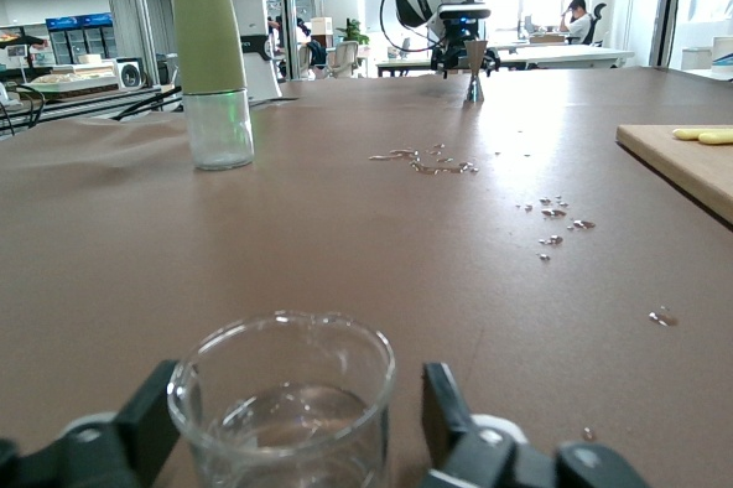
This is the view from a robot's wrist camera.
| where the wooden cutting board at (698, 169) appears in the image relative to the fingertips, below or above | Above |
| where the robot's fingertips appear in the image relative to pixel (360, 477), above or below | Above |
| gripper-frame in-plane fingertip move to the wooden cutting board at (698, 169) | Right: 29.0 centimeters, up: 6.2 centimeters |
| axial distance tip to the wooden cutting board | 20.9 centimeters |
